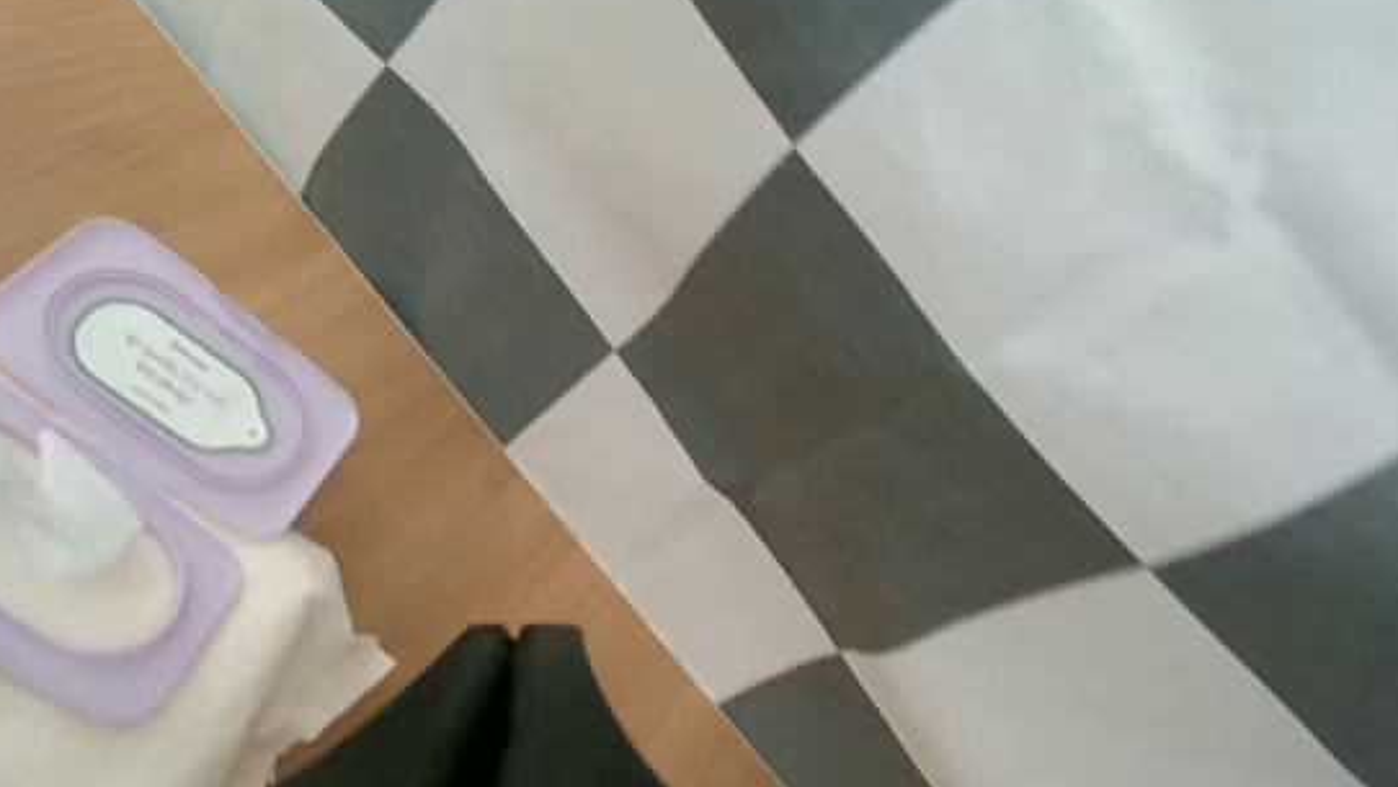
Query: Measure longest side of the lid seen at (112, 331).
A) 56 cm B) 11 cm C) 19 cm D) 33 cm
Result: B) 11 cm
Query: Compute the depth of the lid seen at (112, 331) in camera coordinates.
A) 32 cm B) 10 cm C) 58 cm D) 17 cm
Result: A) 32 cm
